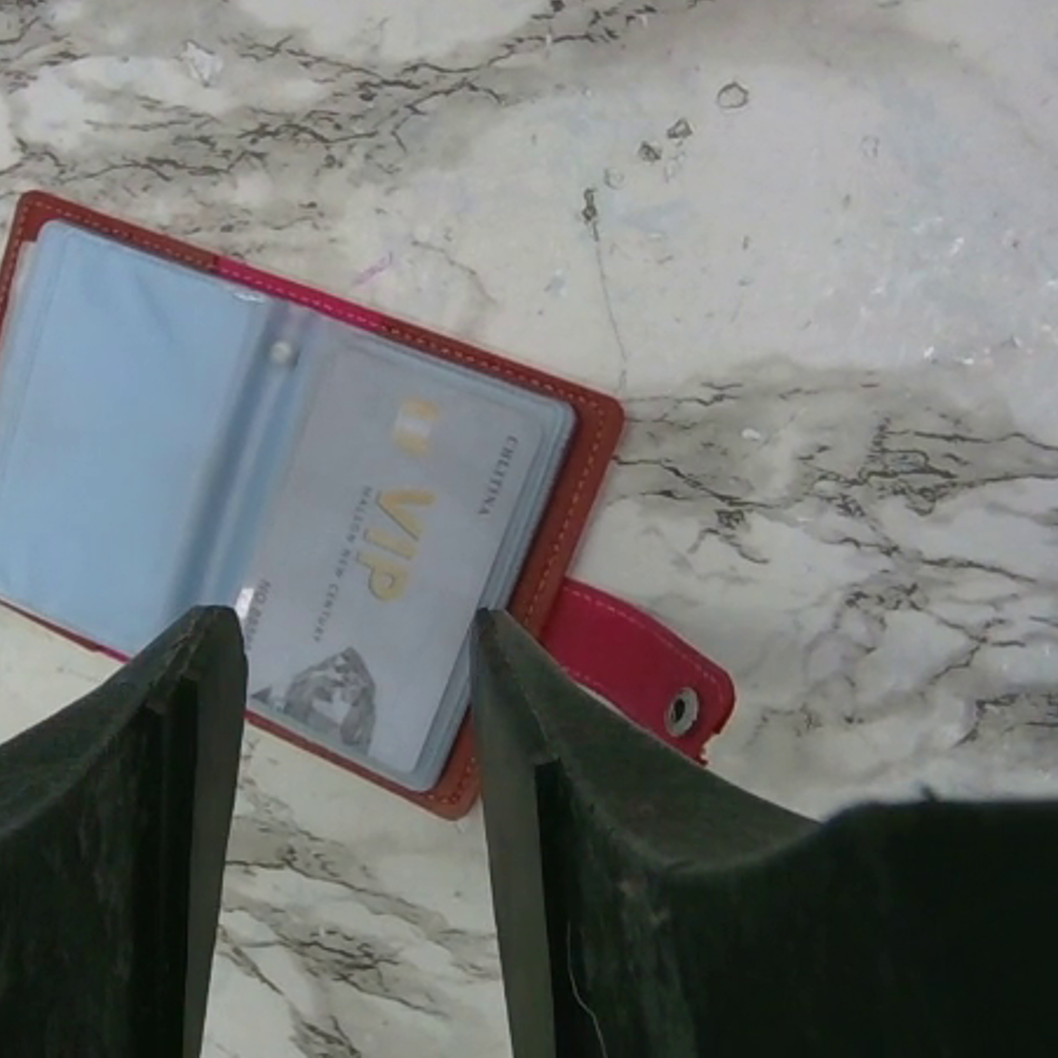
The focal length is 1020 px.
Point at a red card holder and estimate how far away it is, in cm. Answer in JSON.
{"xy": [606, 641], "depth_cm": 22.5}
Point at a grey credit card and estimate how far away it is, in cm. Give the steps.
Pixel: (421, 446)
Opposite edges: (320, 741), (455, 368)
Span in pixels = sqrt((455 - 320)^2 + (741 - 368)^2) = 397 px
Physical span ≈ 9.2 cm
Depth = focal length * physical span / span in pixels = 1020 * 9.2 / 397 = 23.6 cm
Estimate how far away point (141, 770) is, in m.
0.092
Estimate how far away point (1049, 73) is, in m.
0.189
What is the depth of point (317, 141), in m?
0.232
